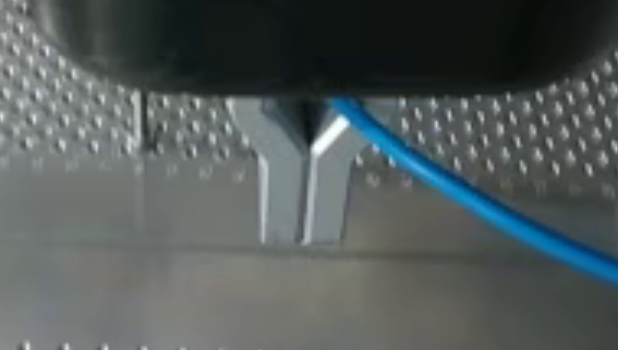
The depth at the spot at (x=47, y=266) is 53 cm.
Measured point to point, the spot at (x=67, y=109) and the spot at (x=99, y=302) are 14 cm apart.
From the camera, the spot at (x=67, y=109) is more distant than the spot at (x=99, y=302) by 8 cm.
The spot at (x=8, y=197) sits 56 cm from the camera.
